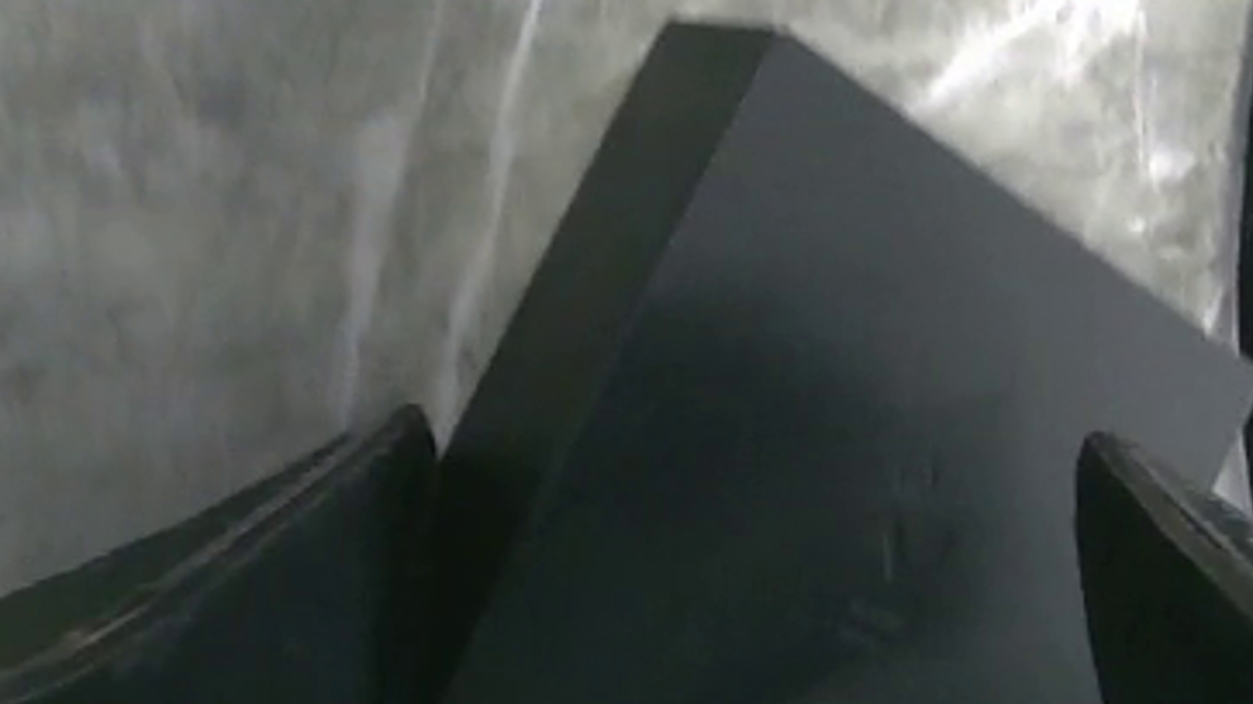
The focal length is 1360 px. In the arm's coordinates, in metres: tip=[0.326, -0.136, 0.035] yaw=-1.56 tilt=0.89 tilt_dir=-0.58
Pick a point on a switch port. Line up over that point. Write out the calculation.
Switch port: pixel (809, 598)
Where the gripper would land: (749, 455)
Offset right in the picture ≈ 0.009 m
Offset up in the picture ≈ -0.019 m
Picture right, in the arm's axes = (cos(yaw), sin(yaw)) = (cos(-1.56), sin(-1.56)) = (0.011, -1.000)
Picture up, in the arm's axes = (-sin(yaw), cos(yaw)) = (1.000, 0.011)
Move = offset right × picture right + offset up × picture up = 0.009 × (0.011, -1.000) + (-0.019) × (1.000, 0.011) = (-0.019, -0.009) m
Target = tip + move = (0.326, -0.136) + (-0.019, -0.009) = (0.307, -0.145) m
Length of the move = √((-0.019)² + (-0.009)²) = 0.021 m
Lined up to begin with (within 0.02 m)? 0.021 ≥ 0.02, so no
